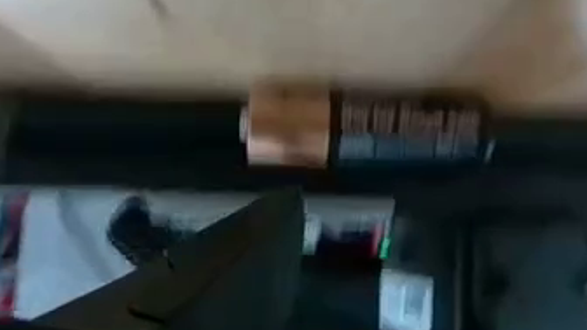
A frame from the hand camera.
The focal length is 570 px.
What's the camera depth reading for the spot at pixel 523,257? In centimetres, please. 12.8
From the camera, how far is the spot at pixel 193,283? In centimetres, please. 7.0
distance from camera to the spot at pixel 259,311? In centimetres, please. 8.6
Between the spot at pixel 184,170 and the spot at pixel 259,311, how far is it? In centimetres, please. 7.0
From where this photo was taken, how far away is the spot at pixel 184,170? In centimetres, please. 14.9
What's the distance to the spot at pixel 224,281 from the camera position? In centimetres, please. 7.2
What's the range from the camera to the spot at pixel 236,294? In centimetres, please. 7.6
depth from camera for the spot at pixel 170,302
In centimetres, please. 6.6
